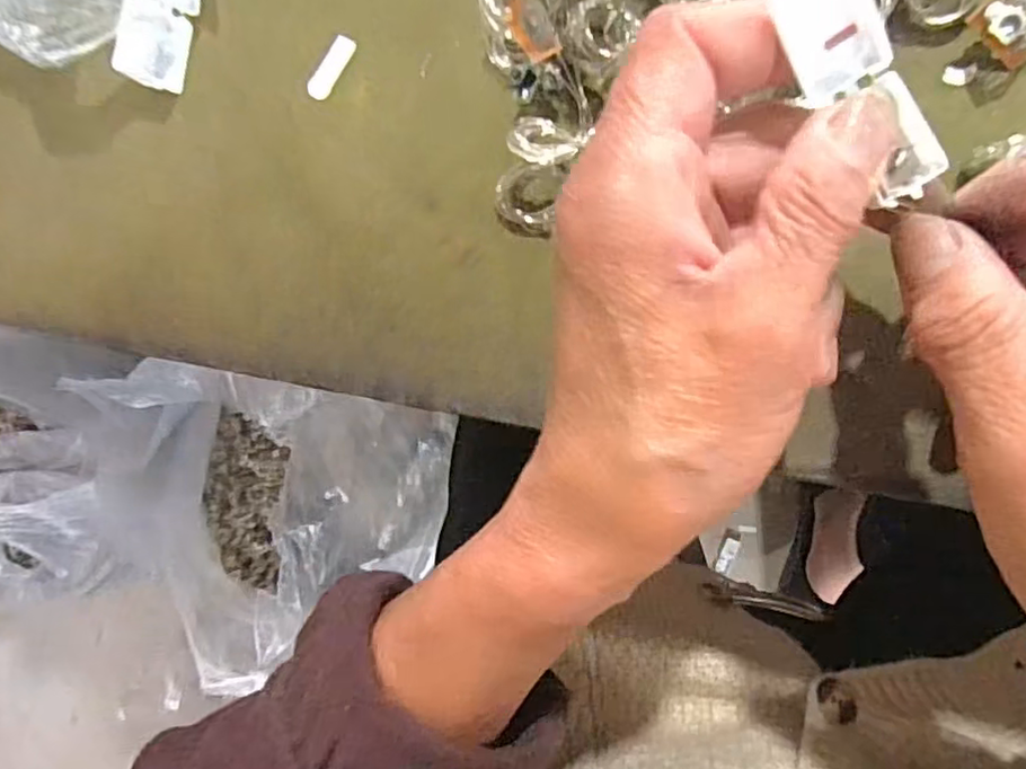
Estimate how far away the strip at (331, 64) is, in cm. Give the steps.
Edge pixels: (350, 38), (312, 99)
Real size ≈ 2.4 cm
Size in pixels = √((350 - 312)² + (99 - 38)²) = 72 px
Focal length ≈ 700 px
Distance = focal length × real size / size in pixels = 700 × 2.4 / 72 = 23.3 cm
